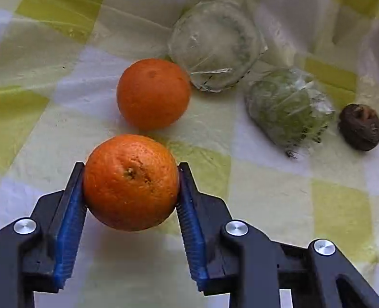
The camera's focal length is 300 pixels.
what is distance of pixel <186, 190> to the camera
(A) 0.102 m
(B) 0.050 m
A
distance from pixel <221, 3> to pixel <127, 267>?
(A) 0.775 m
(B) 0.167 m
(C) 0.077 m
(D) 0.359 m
B
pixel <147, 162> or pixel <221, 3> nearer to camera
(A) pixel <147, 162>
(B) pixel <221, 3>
A
